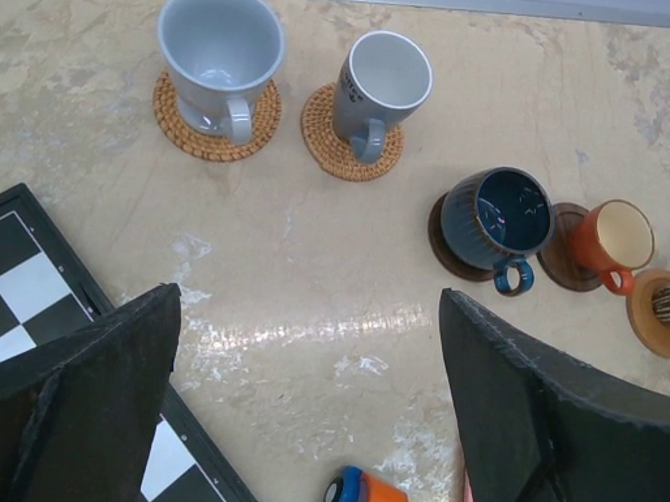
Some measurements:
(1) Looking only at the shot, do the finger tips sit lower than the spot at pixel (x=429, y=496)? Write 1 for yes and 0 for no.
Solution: 0
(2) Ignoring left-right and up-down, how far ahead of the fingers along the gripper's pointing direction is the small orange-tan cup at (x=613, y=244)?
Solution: 19.5 cm
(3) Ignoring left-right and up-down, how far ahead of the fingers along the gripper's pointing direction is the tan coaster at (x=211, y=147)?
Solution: 24.5 cm
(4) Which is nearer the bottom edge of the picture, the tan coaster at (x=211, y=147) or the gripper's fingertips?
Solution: the gripper's fingertips
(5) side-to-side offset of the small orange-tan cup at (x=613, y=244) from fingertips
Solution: right: 25.2 cm
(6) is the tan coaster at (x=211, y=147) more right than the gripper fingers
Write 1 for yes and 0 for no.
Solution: 0
